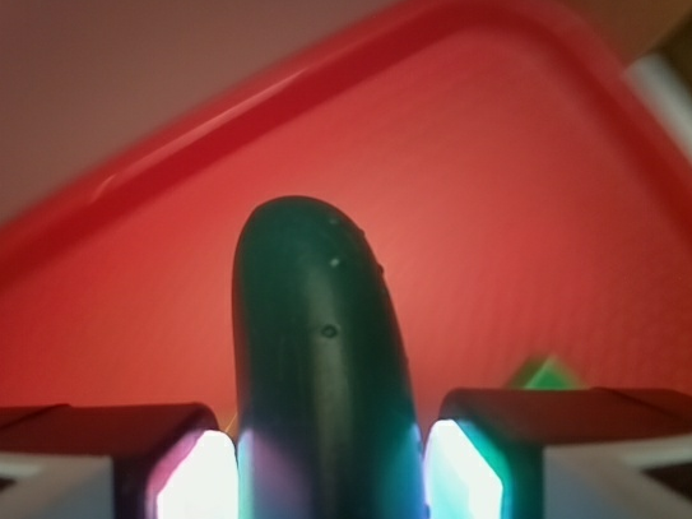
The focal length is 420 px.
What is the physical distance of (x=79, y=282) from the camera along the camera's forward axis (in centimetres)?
17.9

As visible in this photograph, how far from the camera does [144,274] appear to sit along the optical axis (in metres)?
0.18

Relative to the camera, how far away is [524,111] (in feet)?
0.67

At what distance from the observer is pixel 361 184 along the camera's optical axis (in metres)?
0.19

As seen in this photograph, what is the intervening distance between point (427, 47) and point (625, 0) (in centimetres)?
8.6

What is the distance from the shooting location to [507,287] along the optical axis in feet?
0.62

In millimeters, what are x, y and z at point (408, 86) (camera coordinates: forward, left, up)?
(203, -30, 82)

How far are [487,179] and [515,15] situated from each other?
80 mm

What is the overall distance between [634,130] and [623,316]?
8.5 centimetres

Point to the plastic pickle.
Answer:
(319, 376)

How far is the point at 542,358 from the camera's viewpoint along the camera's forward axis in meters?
0.18

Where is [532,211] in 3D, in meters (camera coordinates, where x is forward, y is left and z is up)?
(0.195, -0.085, 0.022)

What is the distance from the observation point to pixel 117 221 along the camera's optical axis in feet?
0.61

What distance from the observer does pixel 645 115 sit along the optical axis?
192 millimetres

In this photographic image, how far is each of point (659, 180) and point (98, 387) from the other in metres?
0.27
